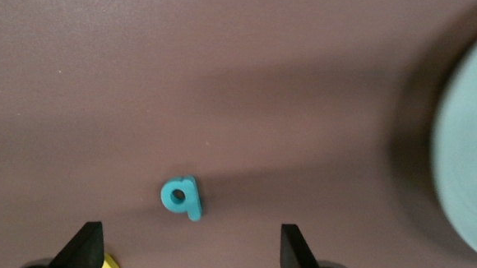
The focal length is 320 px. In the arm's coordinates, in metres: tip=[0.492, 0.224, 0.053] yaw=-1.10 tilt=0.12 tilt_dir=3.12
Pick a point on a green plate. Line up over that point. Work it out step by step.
Green plate: at (456, 156)
Where the gripper would land: (204, 181)
Error right in the image ≈ 0.165 m
Error up in the image ≈ 0.023 m
Image right, in the arm's axes = (cos(yaw), sin(yaw)) = (cos(-1.10), sin(-1.10)) = (0.454, -0.891)
Image up, in the arm's axes = (-sin(yaw), cos(yaw)) = (0.891, 0.454)
Move = error right * image right + error up * image up = 0.165 * (0.454, -0.891) + 0.023 * (0.891, 0.454) = (0.095, -0.137) m
New position = tip + move = (0.492, 0.224) + (0.095, -0.137) = (0.587, 0.087) m
Distance to move = sqrt(0.095^2 + (-0.137)^2) = 0.167 m
Lined up before moving (within 0.02 m)? 0.167 >= 0.02, so no
